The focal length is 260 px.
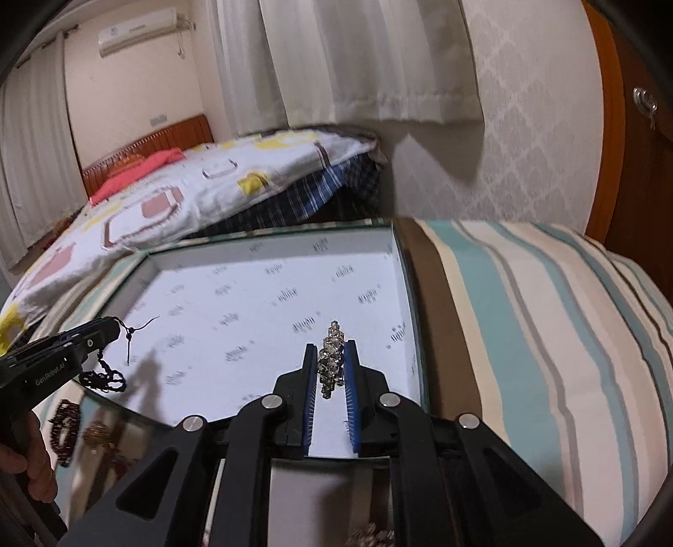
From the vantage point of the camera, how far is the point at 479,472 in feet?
0.136

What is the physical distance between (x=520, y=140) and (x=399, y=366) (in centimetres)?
65.8

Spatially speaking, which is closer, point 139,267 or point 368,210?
point 139,267

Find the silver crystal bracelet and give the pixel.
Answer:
(330, 358)

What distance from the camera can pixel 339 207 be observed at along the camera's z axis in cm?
78.1

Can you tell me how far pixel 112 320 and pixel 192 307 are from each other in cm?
9.4

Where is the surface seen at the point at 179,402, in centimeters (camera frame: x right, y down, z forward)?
(-11.3, 8.6, 15.8)

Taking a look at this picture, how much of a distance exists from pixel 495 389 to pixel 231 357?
0.632 ft

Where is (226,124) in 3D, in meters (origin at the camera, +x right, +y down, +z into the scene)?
(-0.898, -1.436, 1.795)

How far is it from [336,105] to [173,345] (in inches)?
32.09

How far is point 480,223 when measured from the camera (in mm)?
340

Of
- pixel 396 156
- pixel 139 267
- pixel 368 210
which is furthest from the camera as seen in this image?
pixel 368 210

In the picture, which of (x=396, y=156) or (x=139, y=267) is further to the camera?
(x=396, y=156)

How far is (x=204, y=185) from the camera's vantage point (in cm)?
62.8

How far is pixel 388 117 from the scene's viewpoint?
0.665m

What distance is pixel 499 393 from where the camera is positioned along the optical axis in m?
0.130

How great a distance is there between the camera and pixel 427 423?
6.2 centimetres

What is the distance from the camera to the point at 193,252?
28.9cm
